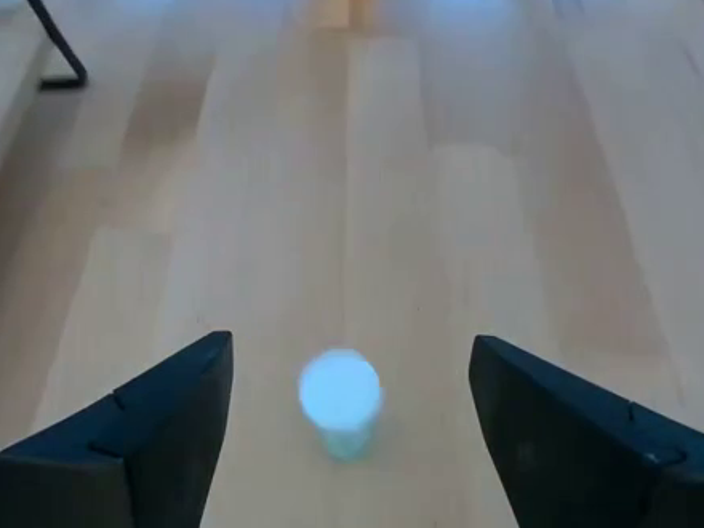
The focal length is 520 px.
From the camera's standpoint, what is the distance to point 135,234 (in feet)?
0.902

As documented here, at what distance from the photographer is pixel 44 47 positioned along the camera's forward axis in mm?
297

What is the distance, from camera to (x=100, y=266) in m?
0.264

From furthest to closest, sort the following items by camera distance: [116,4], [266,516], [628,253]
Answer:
[116,4] > [628,253] > [266,516]

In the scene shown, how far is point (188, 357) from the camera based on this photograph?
0.088 metres

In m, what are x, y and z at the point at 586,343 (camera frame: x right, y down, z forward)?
(0.103, 0.035, 0.238)

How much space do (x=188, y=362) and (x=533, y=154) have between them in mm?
259

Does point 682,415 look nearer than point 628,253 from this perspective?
Yes

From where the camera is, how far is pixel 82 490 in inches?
1.84

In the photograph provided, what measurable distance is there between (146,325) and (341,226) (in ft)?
0.365

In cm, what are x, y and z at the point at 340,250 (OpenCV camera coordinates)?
(-0.7, -0.7, 26.7)

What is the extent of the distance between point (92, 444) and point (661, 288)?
0.853 ft

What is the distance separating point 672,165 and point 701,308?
0.283ft

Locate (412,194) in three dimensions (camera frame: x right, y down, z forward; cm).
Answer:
(3.2, -3.8, 28.4)

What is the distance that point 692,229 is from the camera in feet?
0.881

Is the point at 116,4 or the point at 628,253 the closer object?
the point at 628,253

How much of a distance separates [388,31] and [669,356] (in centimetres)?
26.2

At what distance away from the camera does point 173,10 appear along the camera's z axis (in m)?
0.384

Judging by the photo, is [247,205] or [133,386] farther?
[247,205]

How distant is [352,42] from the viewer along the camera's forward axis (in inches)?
14.00

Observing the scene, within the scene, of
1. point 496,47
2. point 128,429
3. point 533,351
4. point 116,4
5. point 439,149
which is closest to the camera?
point 128,429

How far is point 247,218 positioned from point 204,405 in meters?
0.208

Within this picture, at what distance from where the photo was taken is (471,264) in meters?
0.261
